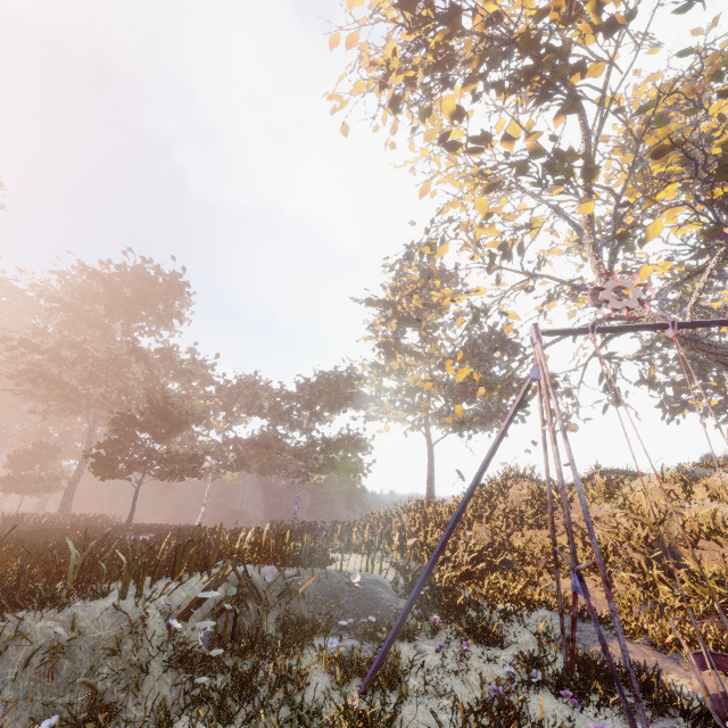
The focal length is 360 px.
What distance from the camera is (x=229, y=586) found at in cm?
940

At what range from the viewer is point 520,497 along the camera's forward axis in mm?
19828

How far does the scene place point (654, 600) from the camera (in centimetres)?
1094

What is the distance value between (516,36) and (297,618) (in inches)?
807

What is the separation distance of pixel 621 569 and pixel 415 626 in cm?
873

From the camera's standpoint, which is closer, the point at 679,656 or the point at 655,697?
the point at 655,697

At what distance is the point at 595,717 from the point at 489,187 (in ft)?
64.3

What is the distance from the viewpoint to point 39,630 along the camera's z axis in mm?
5160

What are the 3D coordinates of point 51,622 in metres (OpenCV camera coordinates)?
(-4.28, 3.55, 4.99)

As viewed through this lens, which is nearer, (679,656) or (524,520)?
(679,656)

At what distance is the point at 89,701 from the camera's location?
189 inches

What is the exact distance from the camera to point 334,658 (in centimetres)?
682

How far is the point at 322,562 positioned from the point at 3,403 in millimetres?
59616

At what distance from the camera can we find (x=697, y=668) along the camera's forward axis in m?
4.94

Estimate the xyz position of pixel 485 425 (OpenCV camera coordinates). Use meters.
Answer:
(14.10, 7.22, 42.38)

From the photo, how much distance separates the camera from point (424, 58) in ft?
51.9

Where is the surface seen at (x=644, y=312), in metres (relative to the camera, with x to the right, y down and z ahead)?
(14.08, -2.60, 18.28)

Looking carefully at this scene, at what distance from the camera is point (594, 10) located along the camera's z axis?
13.8 meters

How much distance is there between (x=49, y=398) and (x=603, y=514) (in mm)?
46246

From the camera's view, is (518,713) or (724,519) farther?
(724,519)

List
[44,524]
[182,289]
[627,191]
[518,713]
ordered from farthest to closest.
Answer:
[182,289] > [44,524] > [627,191] > [518,713]

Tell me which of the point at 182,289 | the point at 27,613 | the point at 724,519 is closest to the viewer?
the point at 27,613

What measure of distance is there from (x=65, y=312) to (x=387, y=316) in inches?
1373
